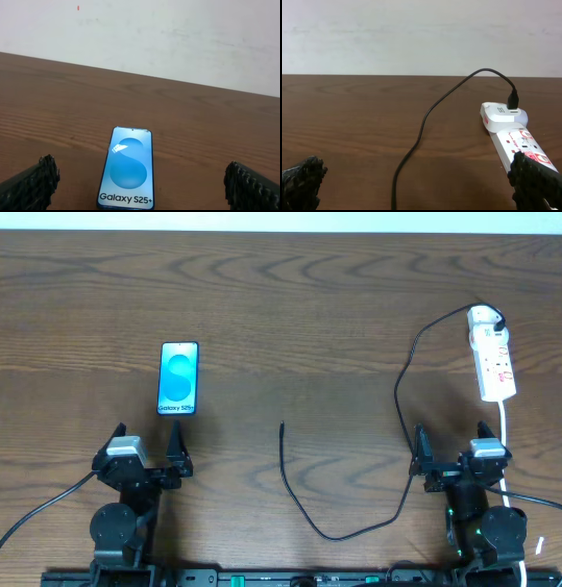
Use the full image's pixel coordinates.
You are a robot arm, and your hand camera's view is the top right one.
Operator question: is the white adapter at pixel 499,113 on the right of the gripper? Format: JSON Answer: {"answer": true}
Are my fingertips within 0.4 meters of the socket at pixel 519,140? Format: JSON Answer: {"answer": true}
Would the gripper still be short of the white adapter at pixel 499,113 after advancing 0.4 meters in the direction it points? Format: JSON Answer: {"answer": false}
